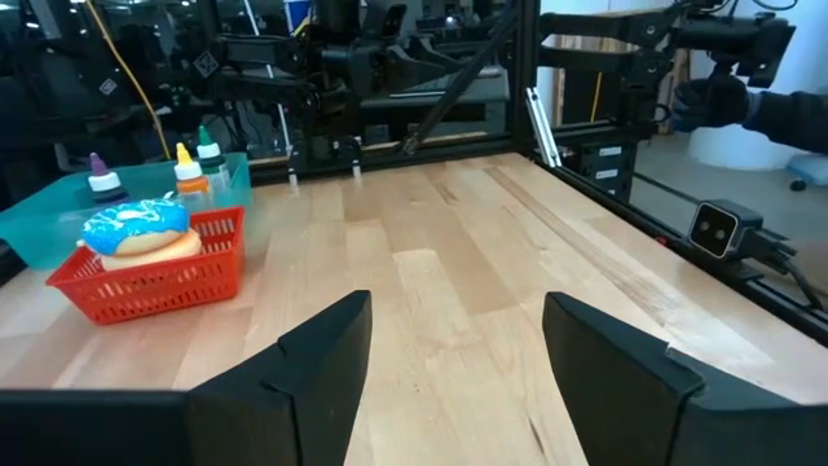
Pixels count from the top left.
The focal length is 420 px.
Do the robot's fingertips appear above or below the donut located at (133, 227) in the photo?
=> below
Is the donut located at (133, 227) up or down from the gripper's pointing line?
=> down
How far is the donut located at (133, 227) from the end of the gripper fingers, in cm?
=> 36 cm
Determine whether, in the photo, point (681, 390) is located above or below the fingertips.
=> below
